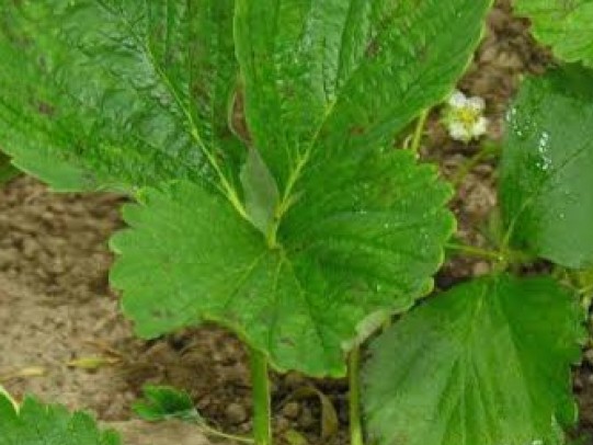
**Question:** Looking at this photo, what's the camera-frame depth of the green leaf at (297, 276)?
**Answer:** 0.677 meters

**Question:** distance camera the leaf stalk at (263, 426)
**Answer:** 0.714 meters

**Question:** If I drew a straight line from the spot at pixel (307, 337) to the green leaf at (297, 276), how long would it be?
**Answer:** 0.022 meters

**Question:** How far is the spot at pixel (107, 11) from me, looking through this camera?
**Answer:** 0.722 meters

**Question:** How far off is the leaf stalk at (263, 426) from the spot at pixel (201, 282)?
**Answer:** 0.059 meters

